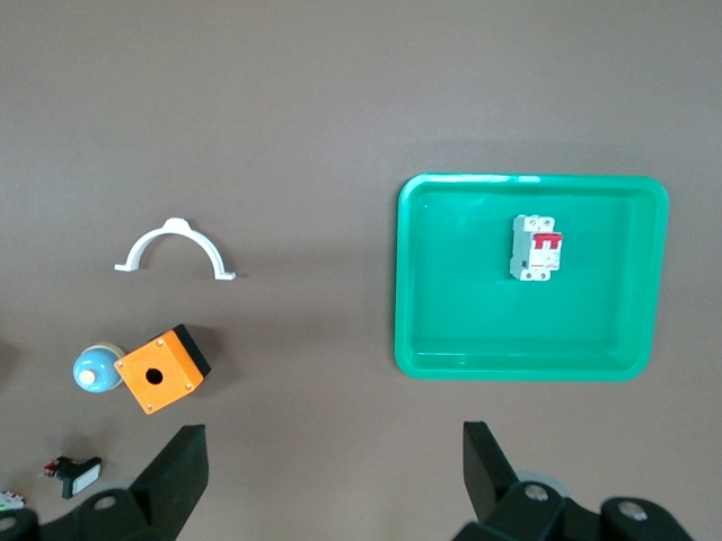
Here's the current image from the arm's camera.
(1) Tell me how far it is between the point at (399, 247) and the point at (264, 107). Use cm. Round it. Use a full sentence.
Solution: The distance from the point at (399, 247) to the point at (264, 107) is 24 centimetres.
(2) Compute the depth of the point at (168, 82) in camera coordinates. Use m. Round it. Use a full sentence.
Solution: From the lens, the point at (168, 82) is about 0.54 metres away.
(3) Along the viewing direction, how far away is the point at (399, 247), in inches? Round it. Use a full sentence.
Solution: From the lens, the point at (399, 247) is about 21 inches away.
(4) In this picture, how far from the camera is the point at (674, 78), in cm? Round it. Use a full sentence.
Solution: Along the camera's viewing axis, the point at (674, 78) is 53 centimetres out.
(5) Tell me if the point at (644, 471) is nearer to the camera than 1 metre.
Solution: yes
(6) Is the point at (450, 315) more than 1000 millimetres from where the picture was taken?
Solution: no
